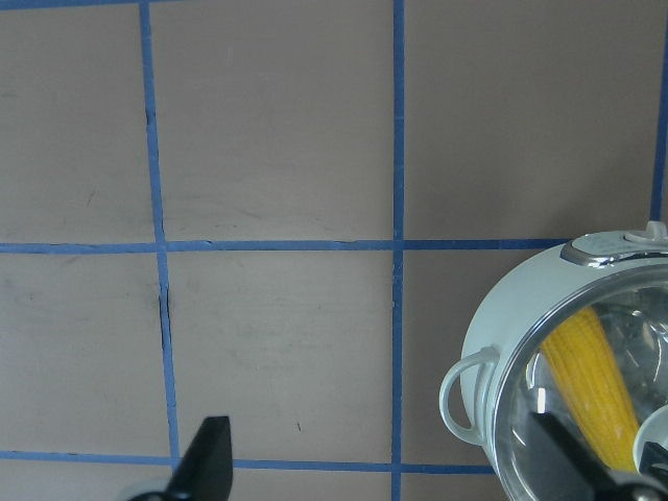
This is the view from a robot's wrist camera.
Question: right shift needed to reach the corn? Answer in JSON.
Answer: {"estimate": true}

Question: right shift needed to reach the lid at (582,394)? Answer in JSON.
Answer: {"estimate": true}

Question: So how far away from us is the lid at (582,394) in this picture? I need it in inches. Answer in JSON.
Answer: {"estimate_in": 15.2}

Question: Give the along-axis distance from the fingertip plane to the corn. I need it in inches. Answer in JSON.
Answer: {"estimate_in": 8.4}

